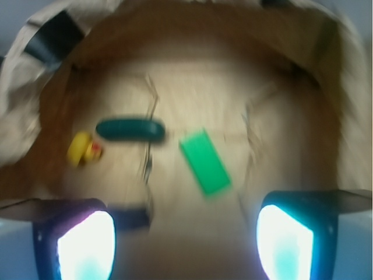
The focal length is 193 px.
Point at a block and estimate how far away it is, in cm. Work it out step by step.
Location: (204, 163)
Endpoints: (190, 135), (219, 191)
Size in the image = √((219 − 190)² + (191 − 135)²) = 63 px
Actual size ≈ 6.4 cm
Distance from the camera = focal length × actual size / size in the image = 193 × 6.4 / 63 = 19.6 cm
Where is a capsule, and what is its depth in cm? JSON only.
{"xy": [130, 129], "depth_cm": 19.3}
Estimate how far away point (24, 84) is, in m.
0.12
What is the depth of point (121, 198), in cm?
20.7
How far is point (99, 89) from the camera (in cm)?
22.0
